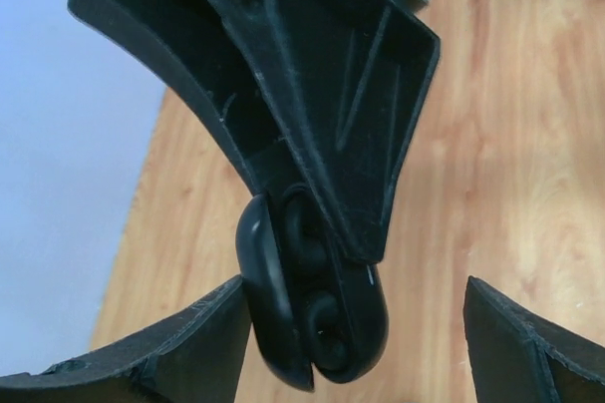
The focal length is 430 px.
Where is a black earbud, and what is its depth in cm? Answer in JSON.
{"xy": [316, 299], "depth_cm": 13.3}
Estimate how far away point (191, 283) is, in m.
0.506
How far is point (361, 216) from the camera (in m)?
0.133
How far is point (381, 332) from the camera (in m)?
0.140
